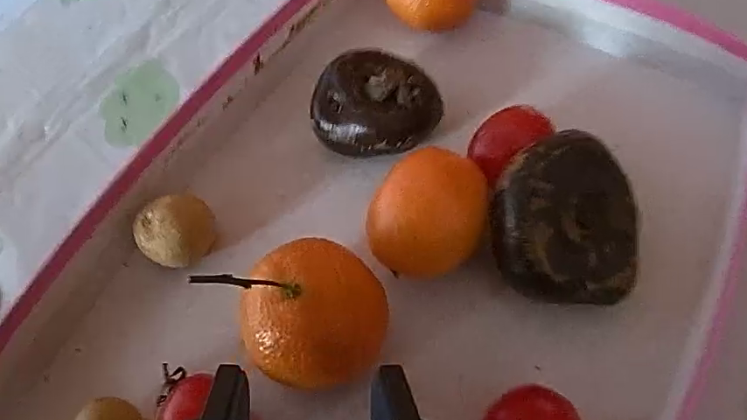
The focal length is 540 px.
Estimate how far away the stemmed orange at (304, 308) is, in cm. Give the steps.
Actual span ~ 4.1 cm
Endpoints: (266, 255), (355, 380)
Span in the image = sqrt((355 - 266)**2 + (380 - 255)**2) = 153 px
Distance from the camera = focal length * actual span / span in the image = 540 * 4.1 / 153 = 14.5 cm
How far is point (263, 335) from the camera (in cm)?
13.9
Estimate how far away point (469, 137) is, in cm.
18.7
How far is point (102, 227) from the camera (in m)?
0.185
